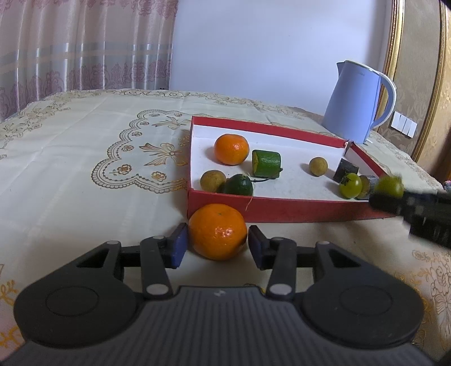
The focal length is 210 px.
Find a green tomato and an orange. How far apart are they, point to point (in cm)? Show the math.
Green tomato: pixel (351, 183), depth ≈ 23.7 cm
Orange: pixel (218, 231), depth ≈ 13.0 cm
Difference across the image ≈ 17.6 cm
Depth difference = 23.7 − 13.0 = 10.7 cm
Distance = √(difference across the image² + depth difference²) = √(17.6² + 10.7²) = 20.6 cm
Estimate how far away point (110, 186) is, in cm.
19.9
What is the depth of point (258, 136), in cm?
33.8
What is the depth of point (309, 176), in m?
0.281
